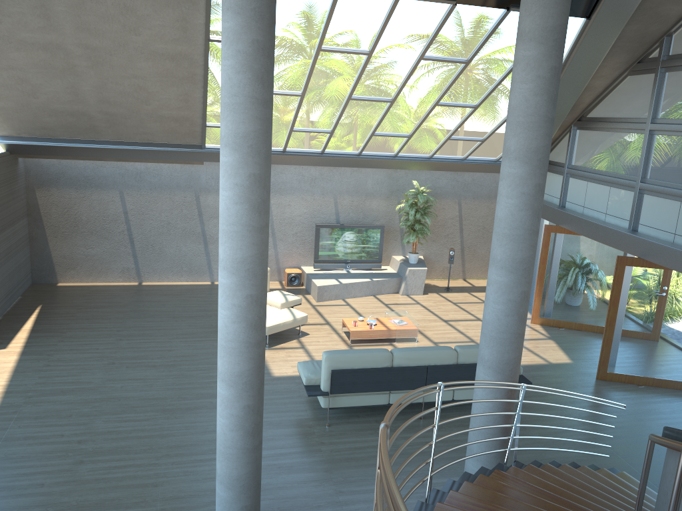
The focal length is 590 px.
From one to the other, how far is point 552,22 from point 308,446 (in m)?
5.03

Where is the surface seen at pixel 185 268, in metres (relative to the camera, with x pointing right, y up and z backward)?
(-3.38, -0.28, -12.86)

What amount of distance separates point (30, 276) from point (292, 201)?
560 centimetres

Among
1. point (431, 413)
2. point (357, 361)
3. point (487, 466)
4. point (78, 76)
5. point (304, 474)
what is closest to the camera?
point (487, 466)

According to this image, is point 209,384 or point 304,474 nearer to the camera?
point 304,474

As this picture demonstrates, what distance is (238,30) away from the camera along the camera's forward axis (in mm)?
4047

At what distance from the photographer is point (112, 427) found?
6980 mm

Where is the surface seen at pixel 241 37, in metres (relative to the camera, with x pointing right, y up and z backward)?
(-0.68, 1.50, -4.05)

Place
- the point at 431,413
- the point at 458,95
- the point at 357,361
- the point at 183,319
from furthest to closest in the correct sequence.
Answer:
the point at 183,319
the point at 458,95
the point at 431,413
the point at 357,361

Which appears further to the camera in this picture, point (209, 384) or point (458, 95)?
point (458, 95)

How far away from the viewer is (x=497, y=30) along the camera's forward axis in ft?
26.8

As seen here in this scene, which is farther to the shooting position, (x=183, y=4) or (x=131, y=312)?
(x=131, y=312)

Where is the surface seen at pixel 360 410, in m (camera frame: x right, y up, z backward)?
(0.26, -2.03, -7.75)

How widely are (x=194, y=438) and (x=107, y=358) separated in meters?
2.72

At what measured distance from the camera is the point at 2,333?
9.53 m

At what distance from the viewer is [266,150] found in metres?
4.32

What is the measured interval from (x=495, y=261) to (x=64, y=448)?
5046mm

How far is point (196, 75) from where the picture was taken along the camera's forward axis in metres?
8.88

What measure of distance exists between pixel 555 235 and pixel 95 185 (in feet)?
30.0

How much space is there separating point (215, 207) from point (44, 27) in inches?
219

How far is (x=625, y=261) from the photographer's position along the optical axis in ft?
28.5

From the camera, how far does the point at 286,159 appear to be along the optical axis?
11.7m

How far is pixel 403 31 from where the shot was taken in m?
8.05
